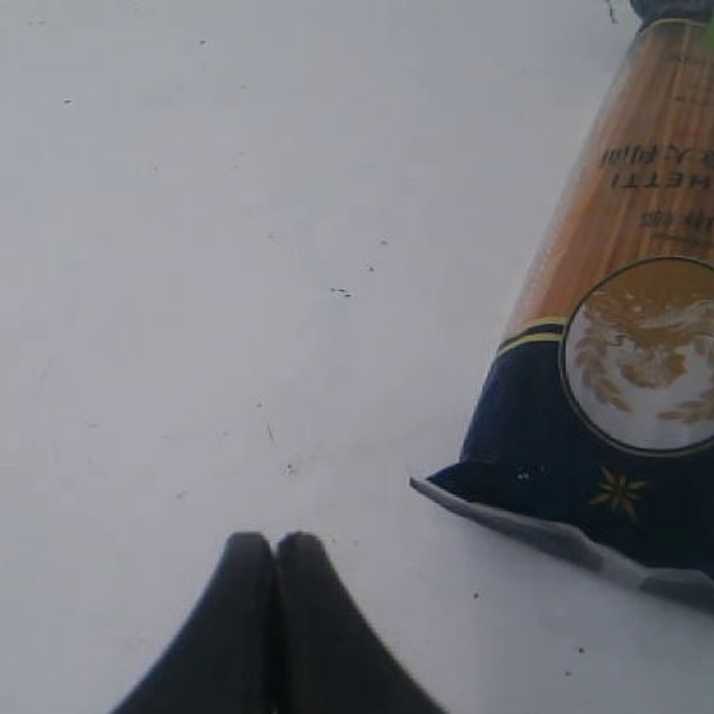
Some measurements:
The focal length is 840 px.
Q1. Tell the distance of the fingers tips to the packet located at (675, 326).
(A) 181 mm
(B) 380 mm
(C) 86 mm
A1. (A) 181 mm

